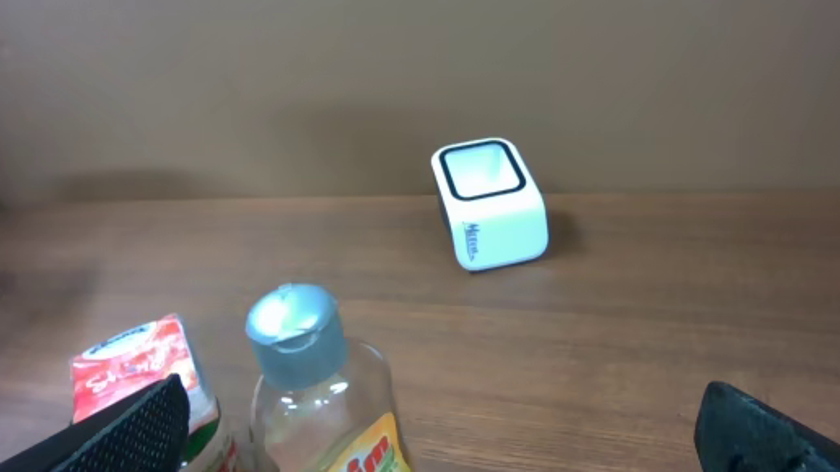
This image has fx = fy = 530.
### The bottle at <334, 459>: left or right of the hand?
Left

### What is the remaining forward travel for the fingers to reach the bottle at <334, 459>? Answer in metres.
Approx. 0.062 metres

